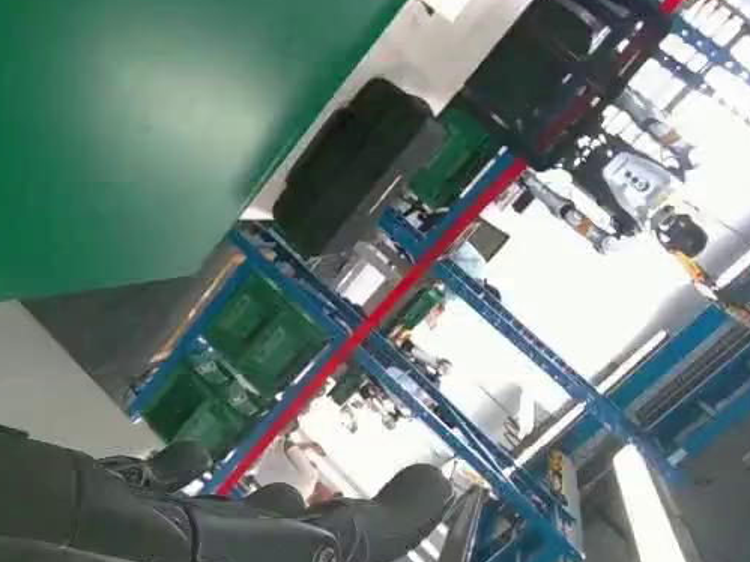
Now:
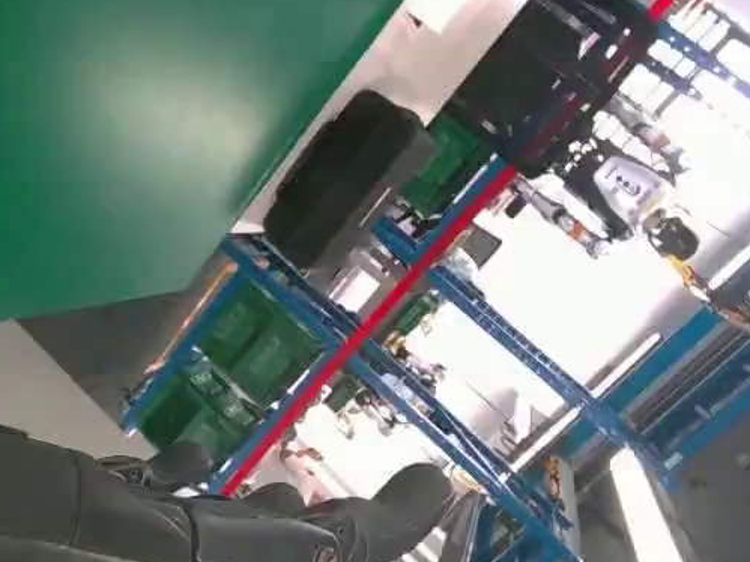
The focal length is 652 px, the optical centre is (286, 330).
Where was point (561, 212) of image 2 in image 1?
[568, 207]
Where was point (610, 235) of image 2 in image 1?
[618, 230]
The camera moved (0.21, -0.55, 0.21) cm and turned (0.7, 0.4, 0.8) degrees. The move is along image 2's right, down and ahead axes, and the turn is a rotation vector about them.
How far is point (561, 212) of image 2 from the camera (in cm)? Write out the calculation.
In image 1: (568, 207)
Lens distortion: small
With the camera's turn undone = (568, 207) rotated by (-0.7, -0.4, -0.8) degrees = (560, 212)
Disparity in x = 560 - 561 = -1 px, too small to triangulate
Estimated depth: about 330.8 cm
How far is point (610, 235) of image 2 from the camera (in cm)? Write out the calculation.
In image 1: (618, 230)
Lens distortion: small
With the camera's turn undone = (618, 230) rotated by (-0.7, -0.4, -0.8) degrees = (610, 234)
Disparity in y = 234 - 235 = -1 px, too small to triangulate
Estimated depth: about 322.9 cm
